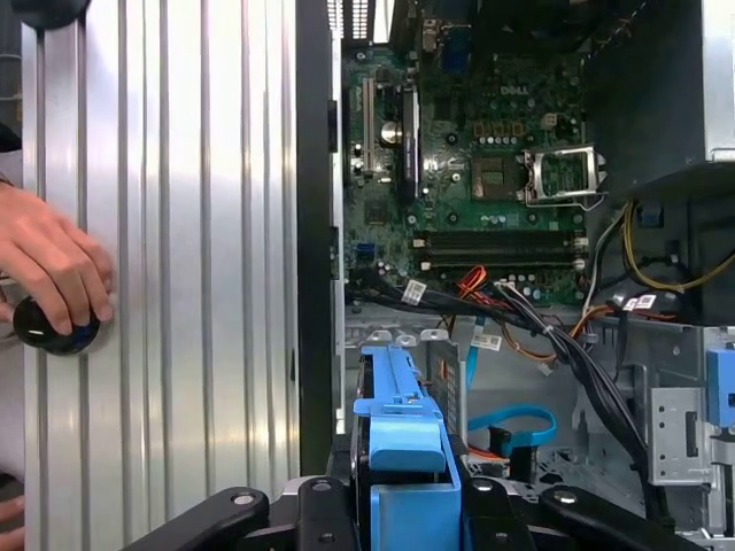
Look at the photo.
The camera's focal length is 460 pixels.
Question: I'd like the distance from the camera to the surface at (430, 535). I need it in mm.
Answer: Approx. 104mm.

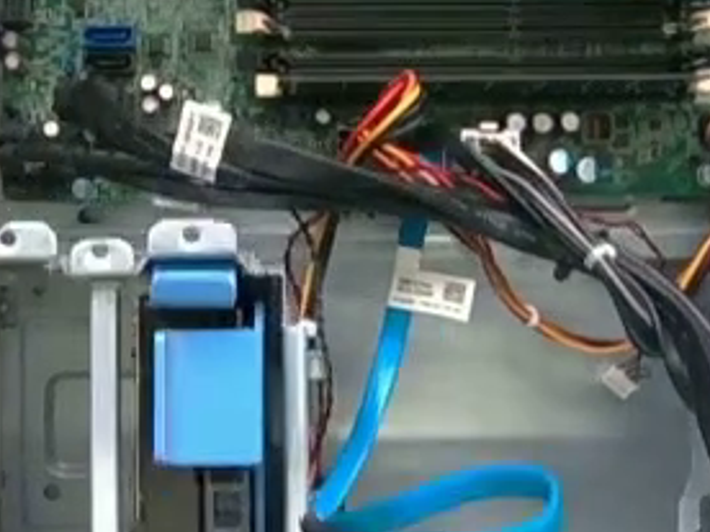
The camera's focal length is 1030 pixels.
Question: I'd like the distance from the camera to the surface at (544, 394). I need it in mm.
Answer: Approx. 366mm.

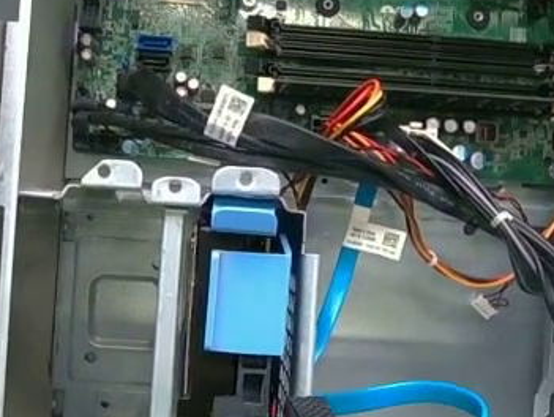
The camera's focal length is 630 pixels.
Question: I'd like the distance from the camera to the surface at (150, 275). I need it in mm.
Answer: Approx. 311mm.

